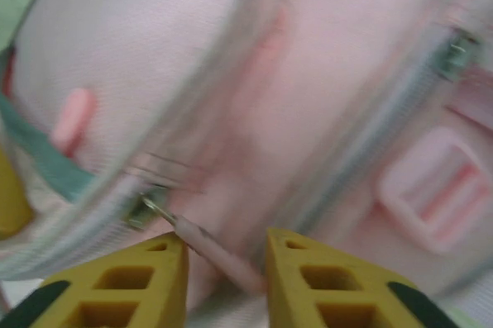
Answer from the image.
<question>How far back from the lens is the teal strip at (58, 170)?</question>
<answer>0.109 m.</answer>
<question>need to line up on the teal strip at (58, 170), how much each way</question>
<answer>0.058 m left and 0.010 m up.</answer>
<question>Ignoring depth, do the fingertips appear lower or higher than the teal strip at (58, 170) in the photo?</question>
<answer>Lower.</answer>
